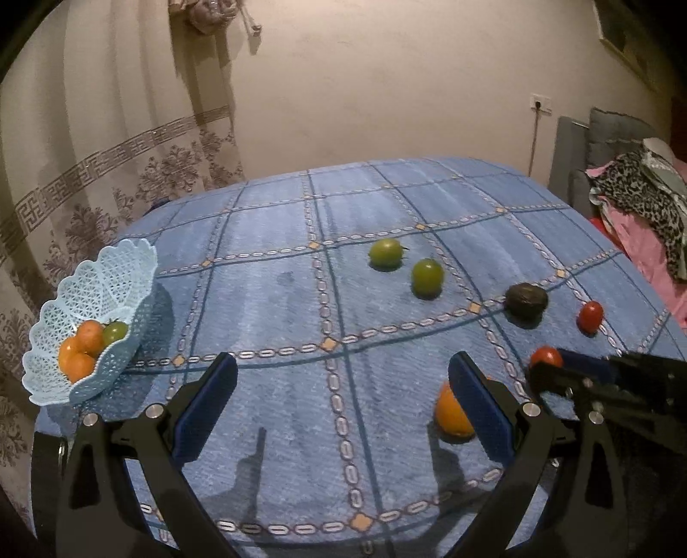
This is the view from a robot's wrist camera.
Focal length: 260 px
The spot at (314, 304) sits 224 millimetres from the camera.
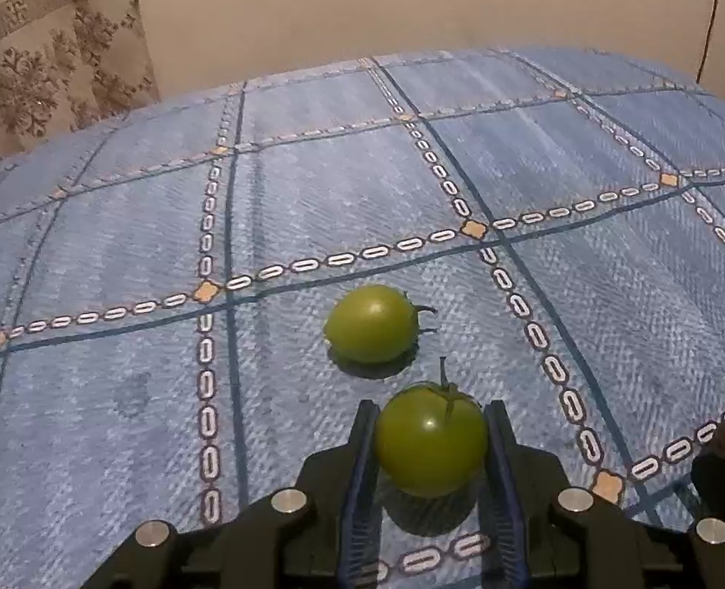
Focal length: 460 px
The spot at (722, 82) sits 998 millimetres from the camera.
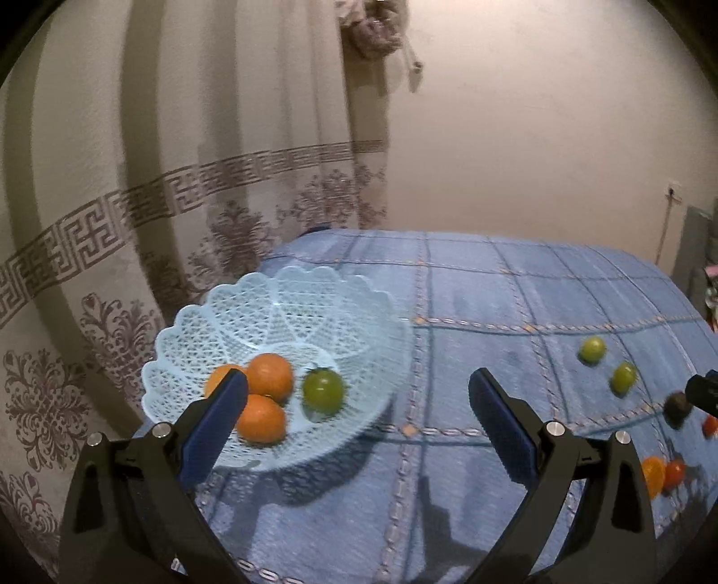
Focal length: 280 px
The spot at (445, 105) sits 852 millimetres from the camera.
